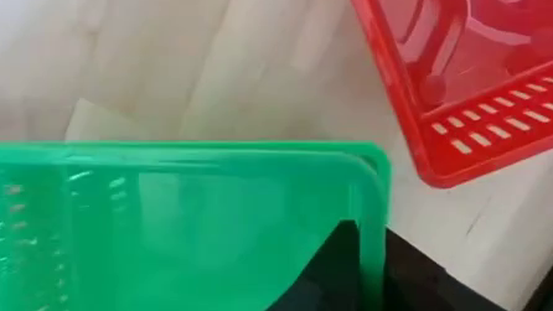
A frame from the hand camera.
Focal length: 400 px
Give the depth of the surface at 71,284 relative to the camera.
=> about 7.1 inches
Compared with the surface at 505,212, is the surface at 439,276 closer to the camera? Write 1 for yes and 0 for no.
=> 1
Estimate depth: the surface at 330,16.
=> about 6.9 inches
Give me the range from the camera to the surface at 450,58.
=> about 6.7 inches
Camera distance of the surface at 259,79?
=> about 7.3 inches
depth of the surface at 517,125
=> about 5.3 inches
